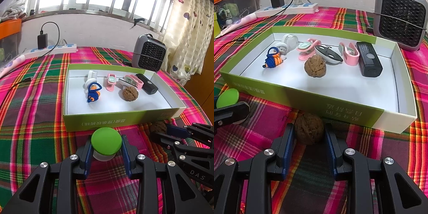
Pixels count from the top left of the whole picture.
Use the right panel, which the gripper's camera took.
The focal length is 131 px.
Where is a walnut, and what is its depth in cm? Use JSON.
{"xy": [315, 67], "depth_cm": 15.7}
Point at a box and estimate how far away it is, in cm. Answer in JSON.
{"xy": [299, 98], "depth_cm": 12.5}
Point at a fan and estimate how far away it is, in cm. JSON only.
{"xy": [401, 17], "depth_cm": 16.6}
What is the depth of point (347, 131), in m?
0.123
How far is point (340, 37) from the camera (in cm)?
20.4
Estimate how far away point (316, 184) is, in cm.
9.5
